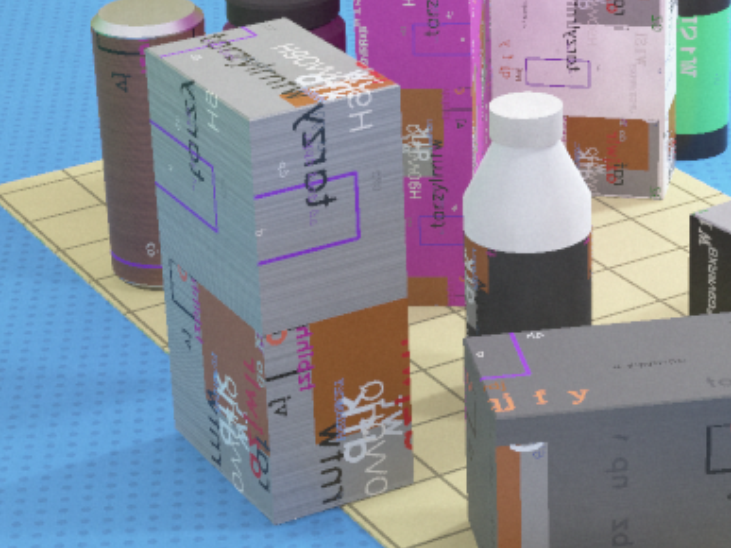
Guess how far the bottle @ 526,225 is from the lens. The distance between the lens and the bottle @ 526,225 is 1019 mm.
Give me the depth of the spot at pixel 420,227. The scene depth at the spot at pixel 420,227 is 1149 mm.
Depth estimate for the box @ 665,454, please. The depth of the box @ 665,454 is 912 mm.
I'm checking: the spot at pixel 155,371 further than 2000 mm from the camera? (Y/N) N.
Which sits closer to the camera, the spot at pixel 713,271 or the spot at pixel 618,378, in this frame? The nearer to the camera, of the spot at pixel 713,271 and the spot at pixel 618,378, is the spot at pixel 618,378.
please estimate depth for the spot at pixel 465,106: Seen from the camera, the spot at pixel 465,106 lies at a depth of 1122 mm.
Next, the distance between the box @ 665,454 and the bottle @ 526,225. In the real scene, the box @ 665,454 and the bottle @ 526,225 are separated by 143 mm, point to point.
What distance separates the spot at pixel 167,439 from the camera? From the lens, the spot at pixel 167,439 is about 1062 mm away.
